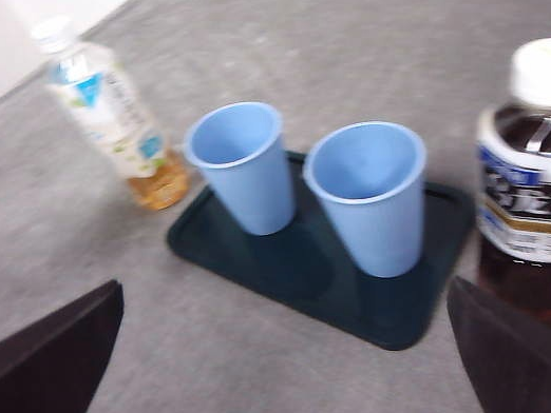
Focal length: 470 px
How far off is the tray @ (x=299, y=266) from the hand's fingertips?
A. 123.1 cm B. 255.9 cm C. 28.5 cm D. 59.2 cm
C
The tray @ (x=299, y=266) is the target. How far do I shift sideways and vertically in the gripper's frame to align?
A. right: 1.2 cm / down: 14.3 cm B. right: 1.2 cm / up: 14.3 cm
A
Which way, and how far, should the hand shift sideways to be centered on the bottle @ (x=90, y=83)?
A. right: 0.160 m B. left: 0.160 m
B
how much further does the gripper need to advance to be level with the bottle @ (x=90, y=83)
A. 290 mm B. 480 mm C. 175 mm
A
